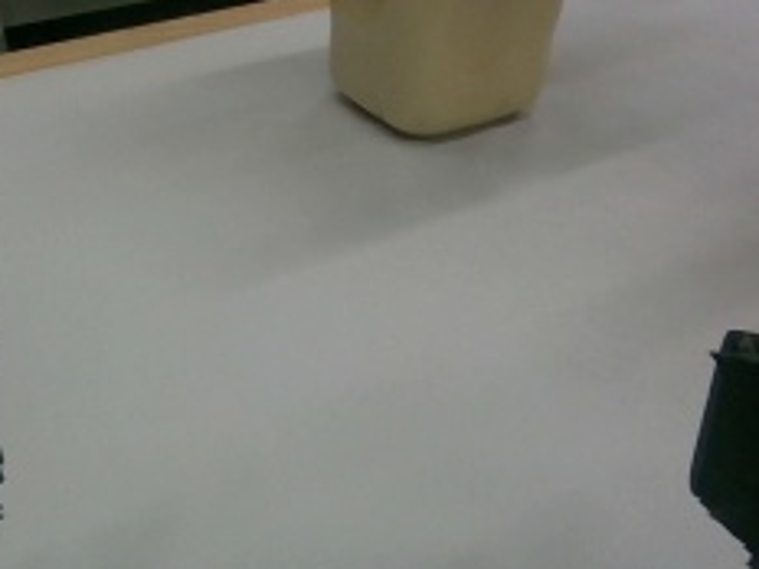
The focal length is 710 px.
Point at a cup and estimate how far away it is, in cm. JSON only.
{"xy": [443, 24], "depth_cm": 28.1}
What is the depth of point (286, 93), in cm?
36.4
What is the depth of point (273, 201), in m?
0.286
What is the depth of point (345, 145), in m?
0.320
